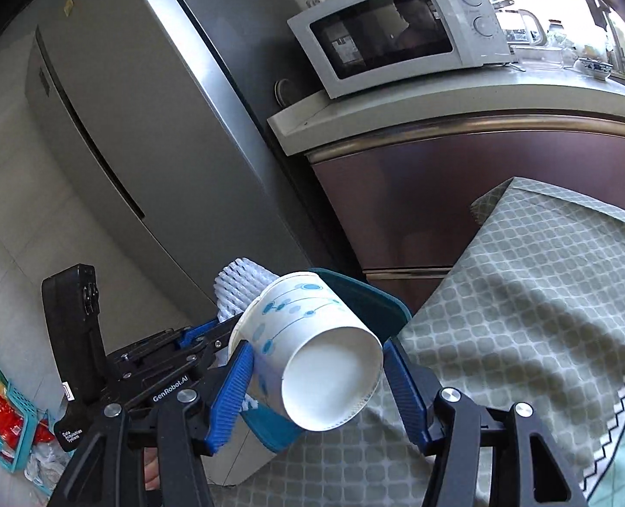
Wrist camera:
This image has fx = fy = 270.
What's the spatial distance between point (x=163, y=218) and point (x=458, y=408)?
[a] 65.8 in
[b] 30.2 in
[b]
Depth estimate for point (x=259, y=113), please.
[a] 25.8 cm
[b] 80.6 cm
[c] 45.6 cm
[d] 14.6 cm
[c]
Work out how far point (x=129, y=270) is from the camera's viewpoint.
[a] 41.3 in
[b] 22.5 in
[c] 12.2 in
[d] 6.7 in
[a]
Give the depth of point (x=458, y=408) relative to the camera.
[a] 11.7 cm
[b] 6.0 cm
[b]
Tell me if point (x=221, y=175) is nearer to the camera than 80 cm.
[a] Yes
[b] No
[a]
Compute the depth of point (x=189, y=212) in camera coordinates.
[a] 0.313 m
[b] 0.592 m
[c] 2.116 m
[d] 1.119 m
[b]
